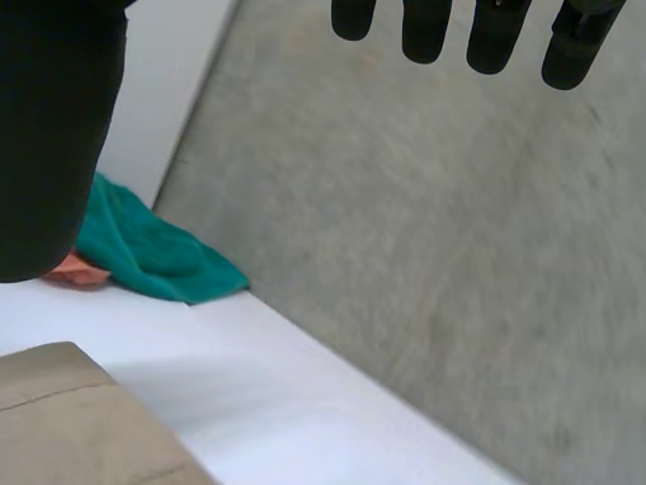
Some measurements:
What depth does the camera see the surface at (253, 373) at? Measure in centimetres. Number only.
54.6
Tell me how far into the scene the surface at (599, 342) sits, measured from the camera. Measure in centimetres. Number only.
54.8
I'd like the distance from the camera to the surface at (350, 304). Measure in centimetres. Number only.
72.4
